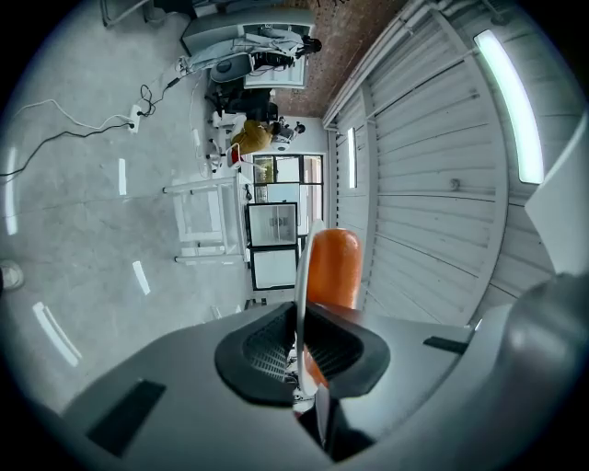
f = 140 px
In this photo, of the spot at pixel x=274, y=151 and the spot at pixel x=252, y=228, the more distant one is the spot at pixel x=274, y=151.
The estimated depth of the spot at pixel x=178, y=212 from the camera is one hundred twenty-four centimetres.
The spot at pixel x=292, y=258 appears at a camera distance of one hundred twenty-nine centimetres.
